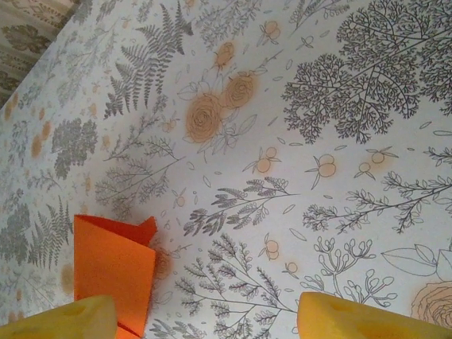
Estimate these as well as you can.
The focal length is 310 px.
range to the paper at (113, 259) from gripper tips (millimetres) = 216
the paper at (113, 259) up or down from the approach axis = down
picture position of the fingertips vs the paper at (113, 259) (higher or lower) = lower
